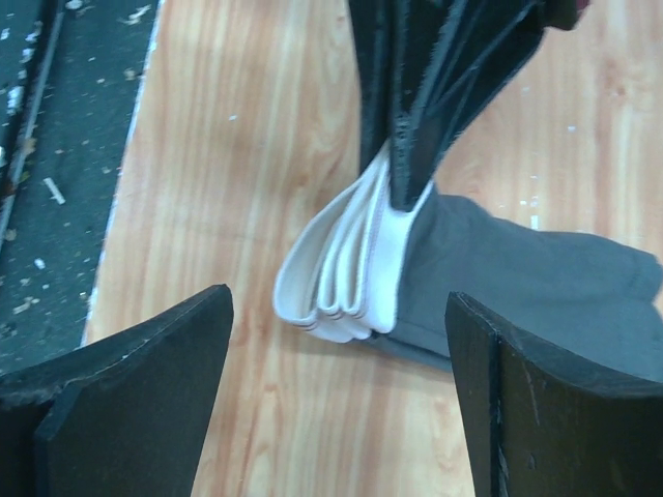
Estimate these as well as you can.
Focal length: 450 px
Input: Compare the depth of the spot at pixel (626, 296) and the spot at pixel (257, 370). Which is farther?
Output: the spot at pixel (626, 296)
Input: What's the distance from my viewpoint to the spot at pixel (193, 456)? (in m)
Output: 0.116m
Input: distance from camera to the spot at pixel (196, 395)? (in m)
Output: 0.118m
